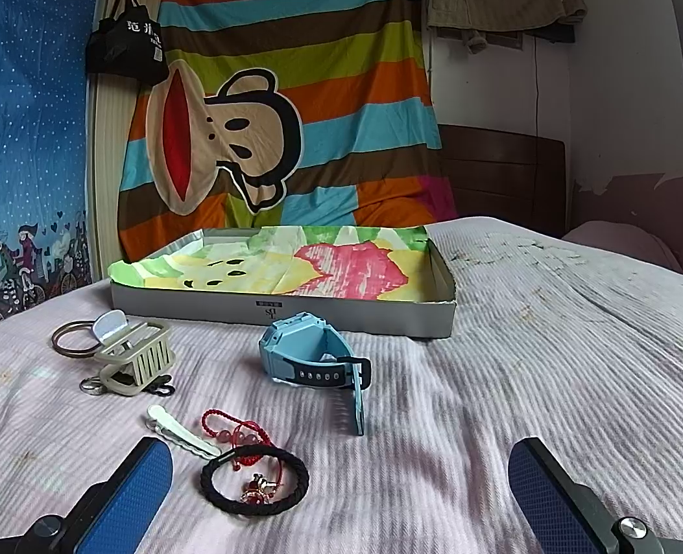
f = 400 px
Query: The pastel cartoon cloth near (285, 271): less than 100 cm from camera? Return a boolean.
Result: true
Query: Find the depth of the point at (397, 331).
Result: 34.6 cm
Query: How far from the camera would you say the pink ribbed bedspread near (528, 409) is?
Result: 21.0 cm
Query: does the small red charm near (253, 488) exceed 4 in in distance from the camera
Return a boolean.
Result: true
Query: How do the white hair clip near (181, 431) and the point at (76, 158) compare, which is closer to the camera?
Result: the white hair clip near (181, 431)
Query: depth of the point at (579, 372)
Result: 23.1 cm
